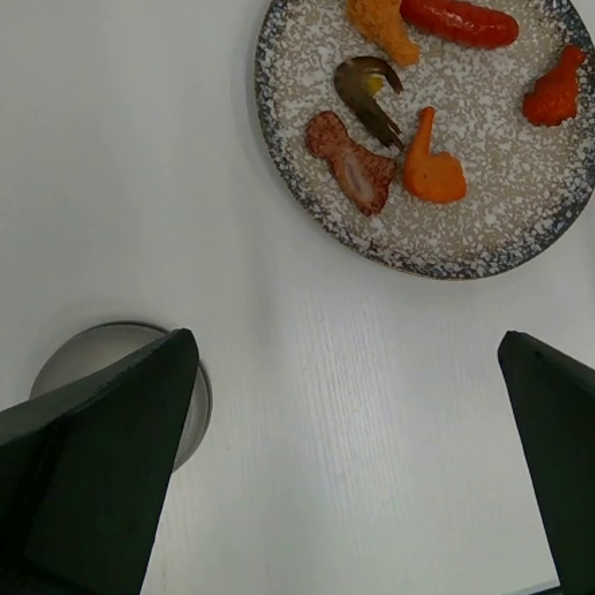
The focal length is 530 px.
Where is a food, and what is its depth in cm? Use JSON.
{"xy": [471, 24], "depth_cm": 37.8}
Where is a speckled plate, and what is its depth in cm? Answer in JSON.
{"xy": [532, 175], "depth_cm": 41.0}
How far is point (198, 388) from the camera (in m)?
0.344
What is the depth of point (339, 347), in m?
0.377
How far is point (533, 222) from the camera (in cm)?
40.4
